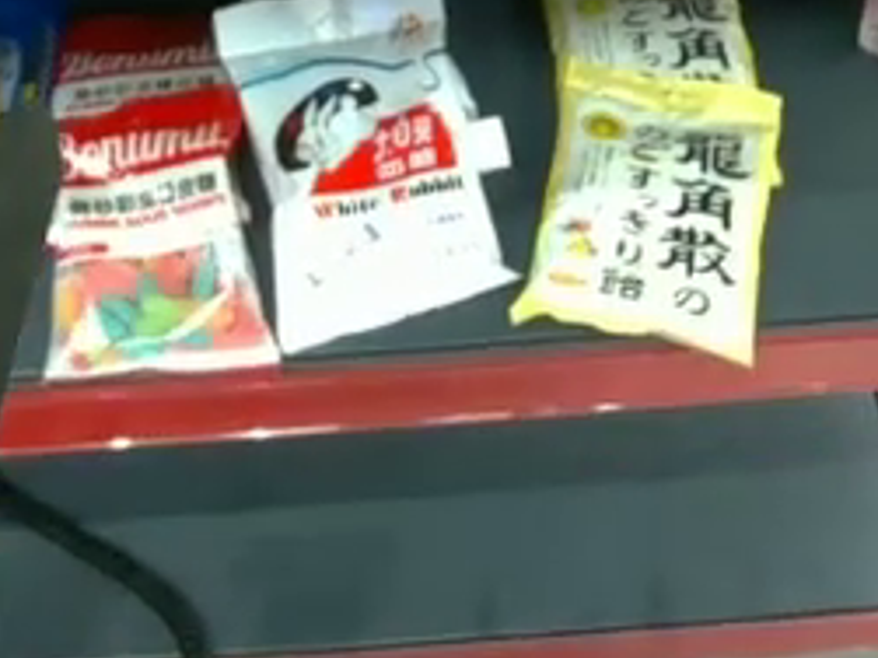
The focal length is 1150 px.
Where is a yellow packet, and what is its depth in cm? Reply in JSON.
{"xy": [669, 145], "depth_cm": 69.9}
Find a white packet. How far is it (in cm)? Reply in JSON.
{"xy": [390, 250], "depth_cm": 65.5}
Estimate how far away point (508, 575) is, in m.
0.968
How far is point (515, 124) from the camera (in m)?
0.733
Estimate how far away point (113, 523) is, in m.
0.985
